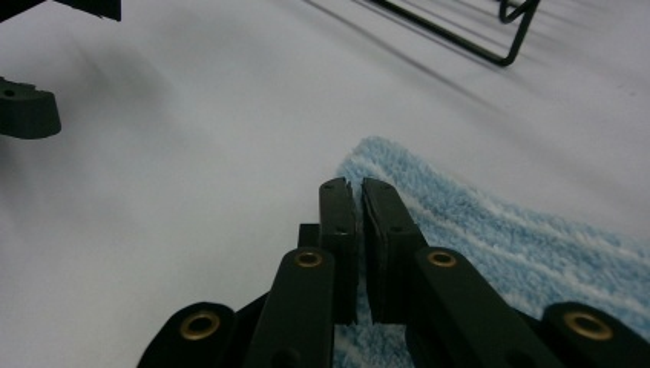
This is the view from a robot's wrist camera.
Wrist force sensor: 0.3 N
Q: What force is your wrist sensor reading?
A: My wrist force sensor reads 0.3 N.
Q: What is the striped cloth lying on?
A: A white surface.
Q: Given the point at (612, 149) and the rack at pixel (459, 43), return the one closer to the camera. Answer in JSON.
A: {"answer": "point at (612, 149)"}
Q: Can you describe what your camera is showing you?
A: My black gripper fingers are over a fluffy blue and white striped towel on a white surface, with part of a black wire rack and some other dark parts at the edges.
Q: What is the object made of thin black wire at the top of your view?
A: It looks like part of a black wire rack.
